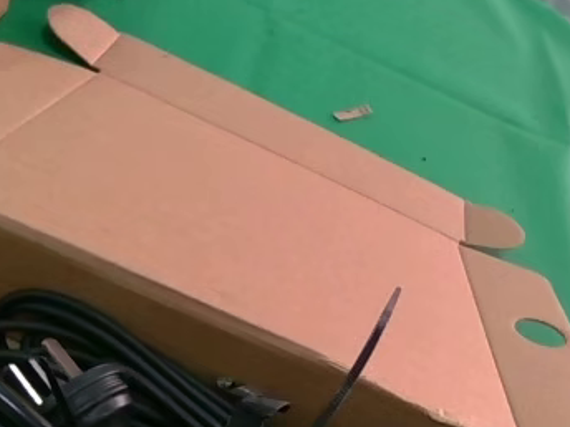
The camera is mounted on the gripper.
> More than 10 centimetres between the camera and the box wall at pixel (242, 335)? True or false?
true
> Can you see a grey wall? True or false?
false
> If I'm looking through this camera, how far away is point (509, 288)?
approx. 34.7 centimetres
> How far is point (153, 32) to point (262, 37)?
approx. 8.3 centimetres
